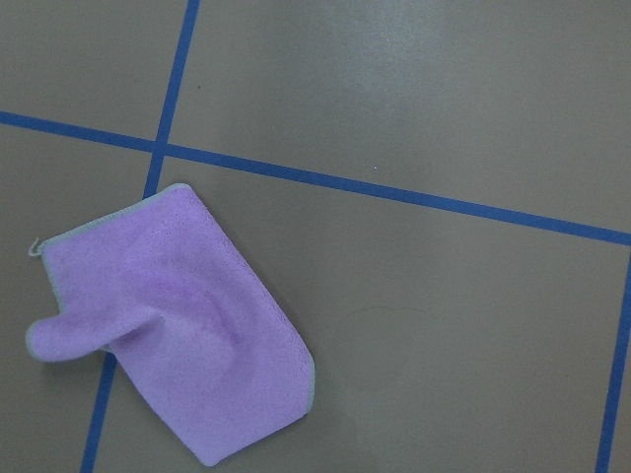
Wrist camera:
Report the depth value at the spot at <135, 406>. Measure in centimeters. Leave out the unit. 36.5
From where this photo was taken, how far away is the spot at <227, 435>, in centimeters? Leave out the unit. 34.8
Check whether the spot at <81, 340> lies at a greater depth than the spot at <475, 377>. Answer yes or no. No.
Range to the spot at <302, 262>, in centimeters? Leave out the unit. 37.2
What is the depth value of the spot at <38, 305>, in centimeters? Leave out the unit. 37.0
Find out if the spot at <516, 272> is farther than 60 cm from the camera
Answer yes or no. No.
